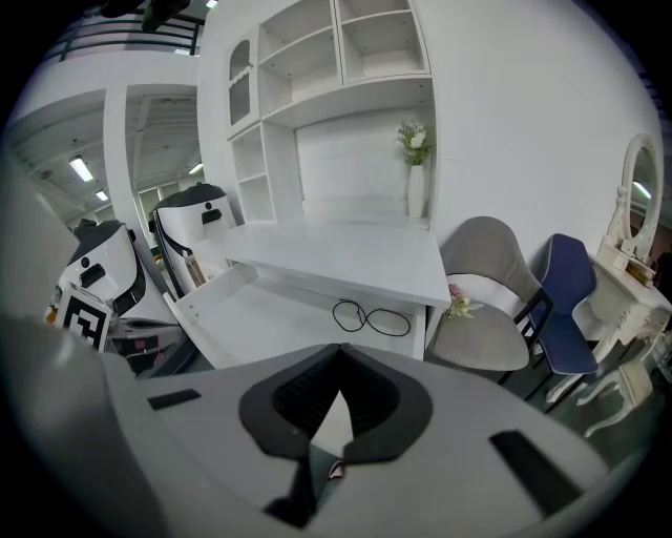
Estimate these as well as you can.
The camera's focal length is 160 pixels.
Prompt: I'd like the distance from the camera to the point at pixel <264, 316>. In inches, please.
Response: Roughly 14.9 in

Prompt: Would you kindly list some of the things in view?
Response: There is a white desk with shelves, an open drawer holding a black cable, a vase of flowers, a grey chair, a blue chair and a mirror.

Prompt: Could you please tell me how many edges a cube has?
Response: A cube has twelve edges.

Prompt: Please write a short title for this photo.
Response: White desk in a bright room

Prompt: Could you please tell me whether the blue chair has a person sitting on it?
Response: No, nobody is sitting on the blue chair.

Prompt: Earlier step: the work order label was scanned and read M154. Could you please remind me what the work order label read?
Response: The work order label read M154.

